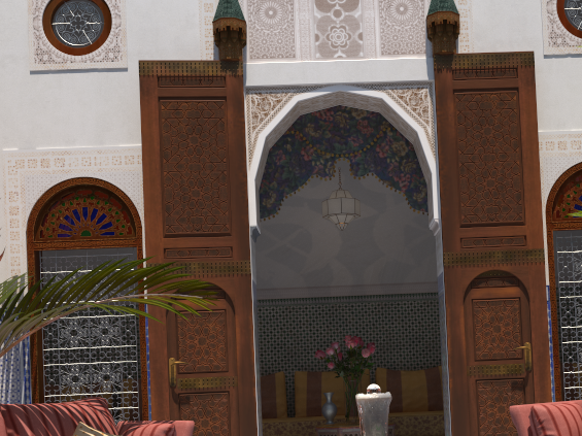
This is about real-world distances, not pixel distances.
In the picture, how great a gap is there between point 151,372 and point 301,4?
7.41 feet

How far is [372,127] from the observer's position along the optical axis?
18.2 ft

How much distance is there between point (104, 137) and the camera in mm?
5334

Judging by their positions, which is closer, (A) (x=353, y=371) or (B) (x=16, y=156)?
(B) (x=16, y=156)

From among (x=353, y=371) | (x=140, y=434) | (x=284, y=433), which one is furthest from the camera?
(x=284, y=433)

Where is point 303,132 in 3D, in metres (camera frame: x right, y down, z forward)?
(0.08, -0.50, 5.56)

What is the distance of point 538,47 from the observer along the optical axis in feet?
17.4

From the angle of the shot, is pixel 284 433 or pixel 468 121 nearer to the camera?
pixel 468 121

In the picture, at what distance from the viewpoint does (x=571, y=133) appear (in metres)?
5.21

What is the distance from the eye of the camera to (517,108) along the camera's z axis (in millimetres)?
5189

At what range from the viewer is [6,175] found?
209 inches

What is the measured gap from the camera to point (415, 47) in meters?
5.34

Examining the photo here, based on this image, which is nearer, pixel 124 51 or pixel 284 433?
pixel 124 51

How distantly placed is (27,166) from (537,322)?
3.00m

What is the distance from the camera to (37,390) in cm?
509

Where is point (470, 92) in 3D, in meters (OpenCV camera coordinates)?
(1.02, -0.71, 5.22)

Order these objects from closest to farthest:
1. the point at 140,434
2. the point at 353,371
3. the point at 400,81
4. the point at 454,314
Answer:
the point at 140,434, the point at 454,314, the point at 400,81, the point at 353,371

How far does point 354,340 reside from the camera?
5.94 metres

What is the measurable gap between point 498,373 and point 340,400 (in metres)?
2.26

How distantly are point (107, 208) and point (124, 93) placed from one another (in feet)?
2.17

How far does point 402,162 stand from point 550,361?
149 centimetres

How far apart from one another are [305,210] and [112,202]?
2.53 m

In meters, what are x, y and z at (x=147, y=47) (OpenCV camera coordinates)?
(-0.80, -0.95, 5.42)
